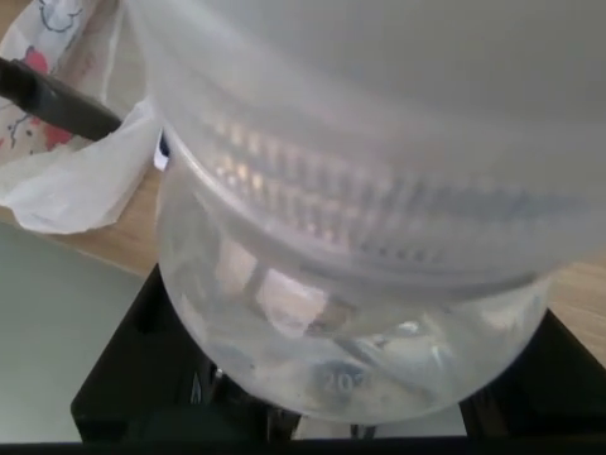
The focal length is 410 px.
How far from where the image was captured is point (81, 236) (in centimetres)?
44.1

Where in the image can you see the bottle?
(385, 216)

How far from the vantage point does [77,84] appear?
0.471 metres

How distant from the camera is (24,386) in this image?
49.65 inches

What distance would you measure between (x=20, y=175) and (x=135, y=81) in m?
0.153

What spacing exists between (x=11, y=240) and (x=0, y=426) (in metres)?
0.591

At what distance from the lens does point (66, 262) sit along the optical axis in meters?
1.293

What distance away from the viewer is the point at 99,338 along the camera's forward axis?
123.1 cm

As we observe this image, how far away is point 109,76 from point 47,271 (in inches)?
43.13

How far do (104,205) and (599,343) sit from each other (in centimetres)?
45.2

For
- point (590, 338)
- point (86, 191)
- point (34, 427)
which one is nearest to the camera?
point (590, 338)

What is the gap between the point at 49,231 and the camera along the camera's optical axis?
0.422 meters

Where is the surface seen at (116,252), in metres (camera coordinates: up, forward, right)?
(-0.026, 0.427, -0.196)

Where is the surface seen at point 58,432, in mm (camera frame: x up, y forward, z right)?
(-619, 1209, -735)

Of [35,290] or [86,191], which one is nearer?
[86,191]

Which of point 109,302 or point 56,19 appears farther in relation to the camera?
point 109,302

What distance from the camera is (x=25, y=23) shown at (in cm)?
42.7

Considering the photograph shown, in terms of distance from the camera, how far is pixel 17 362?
4.196ft
